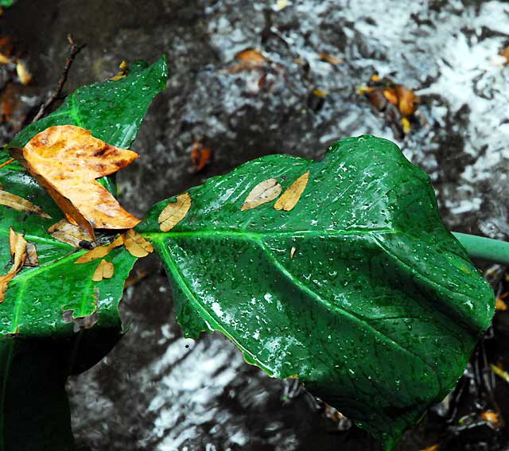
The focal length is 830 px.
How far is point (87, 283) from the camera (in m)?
0.691
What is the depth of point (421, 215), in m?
0.644
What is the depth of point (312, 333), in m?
0.650
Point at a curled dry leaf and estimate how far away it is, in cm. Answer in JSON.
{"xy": [78, 174], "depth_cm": 73.7}
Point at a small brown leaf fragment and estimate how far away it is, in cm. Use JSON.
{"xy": [100, 251], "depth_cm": 72.2}
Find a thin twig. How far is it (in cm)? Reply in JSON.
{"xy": [62, 79], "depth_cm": 81.1}
